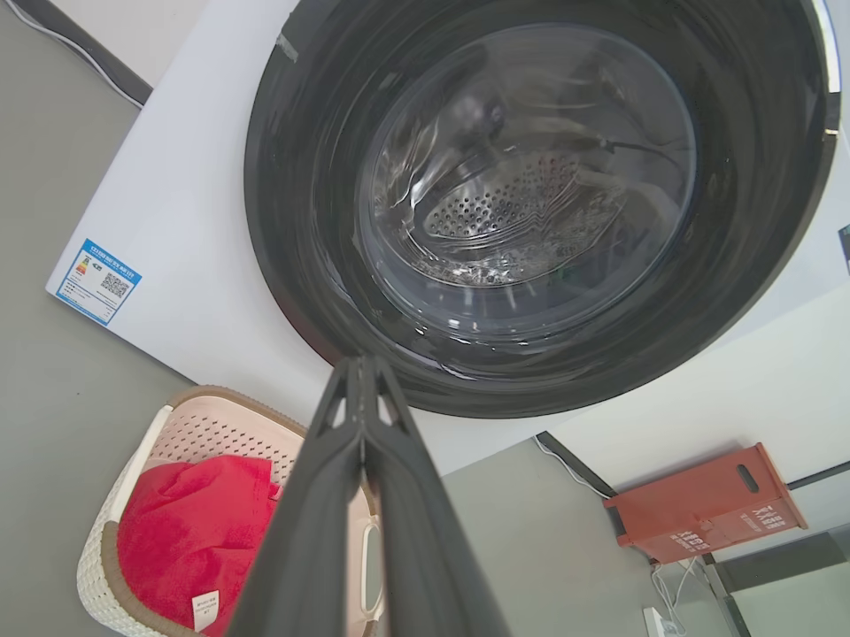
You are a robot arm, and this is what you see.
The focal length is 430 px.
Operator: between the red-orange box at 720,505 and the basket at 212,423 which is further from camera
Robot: the red-orange box
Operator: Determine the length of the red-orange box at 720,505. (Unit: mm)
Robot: 441 millimeters
